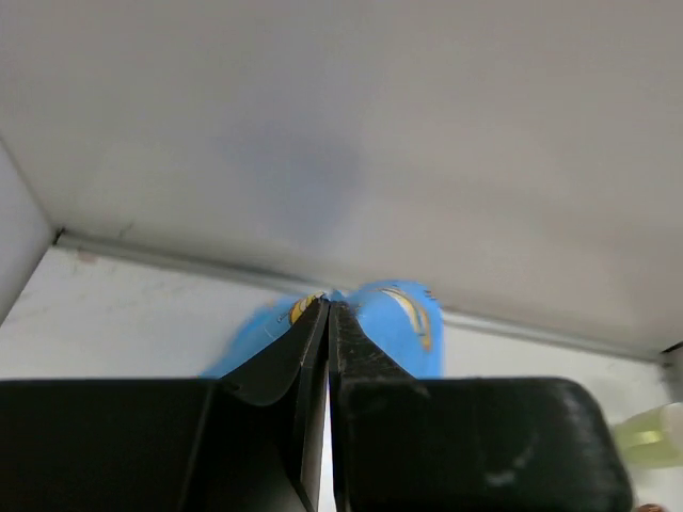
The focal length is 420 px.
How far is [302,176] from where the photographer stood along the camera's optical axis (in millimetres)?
533

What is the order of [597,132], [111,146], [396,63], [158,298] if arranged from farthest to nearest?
[158,298] > [111,146] > [597,132] > [396,63]

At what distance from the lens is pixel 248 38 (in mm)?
396

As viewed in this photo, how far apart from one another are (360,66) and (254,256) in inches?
14.23

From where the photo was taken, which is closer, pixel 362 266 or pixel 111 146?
pixel 111 146

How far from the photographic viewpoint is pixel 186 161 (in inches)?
20.69

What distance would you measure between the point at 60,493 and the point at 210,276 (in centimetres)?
68.0

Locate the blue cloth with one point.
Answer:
(400, 321)

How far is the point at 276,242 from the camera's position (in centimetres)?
64.4

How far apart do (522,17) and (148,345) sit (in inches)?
23.39

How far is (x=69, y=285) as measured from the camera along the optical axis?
2.000 feet

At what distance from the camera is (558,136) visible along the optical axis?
17.94 inches

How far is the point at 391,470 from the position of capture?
30 millimetres

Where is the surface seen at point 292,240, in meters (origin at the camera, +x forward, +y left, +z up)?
(0.636, 0.078, 0.033)

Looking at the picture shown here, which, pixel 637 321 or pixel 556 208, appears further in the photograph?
pixel 637 321

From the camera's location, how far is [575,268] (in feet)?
2.095

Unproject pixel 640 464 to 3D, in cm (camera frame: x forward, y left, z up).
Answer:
(63.1, -45.3, -30.9)

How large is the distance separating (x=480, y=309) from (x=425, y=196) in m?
0.306
